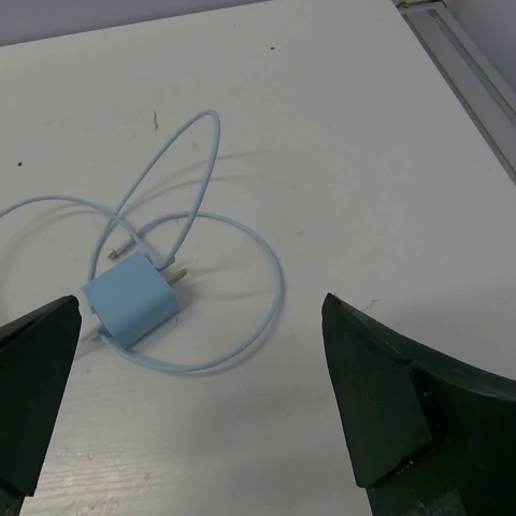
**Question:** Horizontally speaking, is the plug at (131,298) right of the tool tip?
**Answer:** no

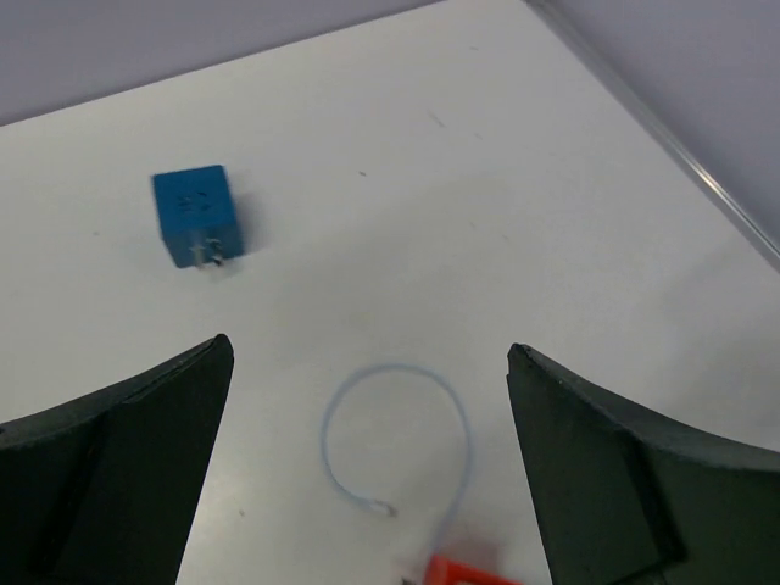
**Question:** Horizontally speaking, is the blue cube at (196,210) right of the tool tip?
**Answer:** no

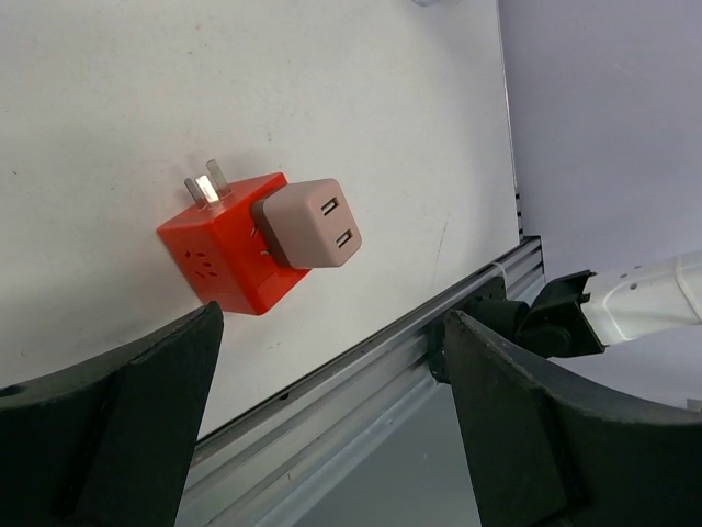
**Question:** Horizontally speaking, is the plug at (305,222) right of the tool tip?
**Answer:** no

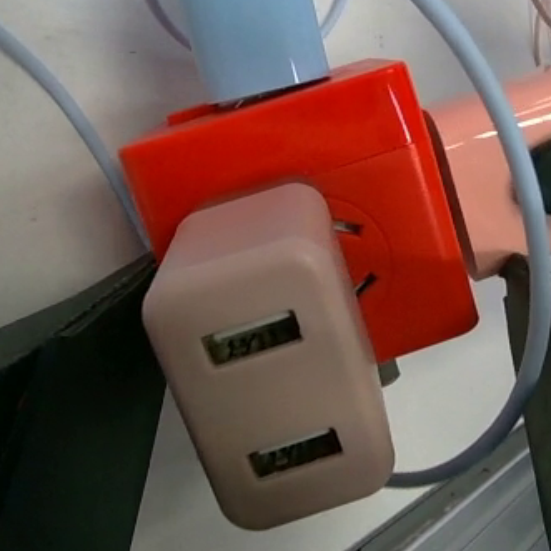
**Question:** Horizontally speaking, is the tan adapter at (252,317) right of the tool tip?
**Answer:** no

